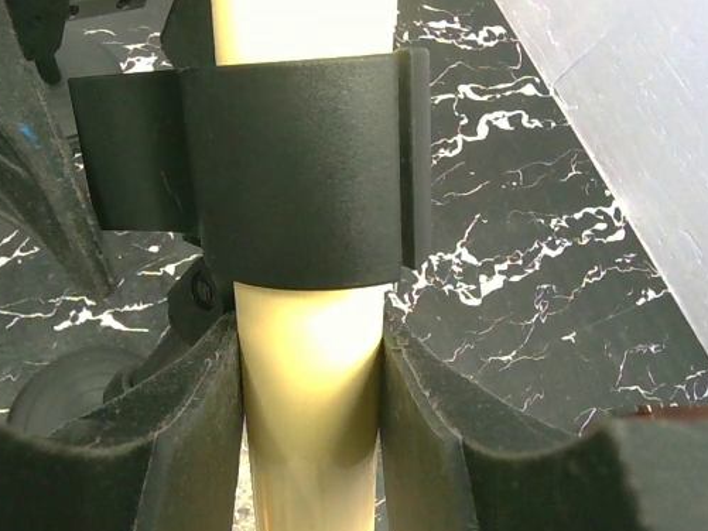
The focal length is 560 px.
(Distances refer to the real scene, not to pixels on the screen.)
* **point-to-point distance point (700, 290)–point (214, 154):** 0.55 meters
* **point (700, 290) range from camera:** 0.53 meters
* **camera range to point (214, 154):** 0.10 meters
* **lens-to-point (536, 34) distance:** 0.61 meters
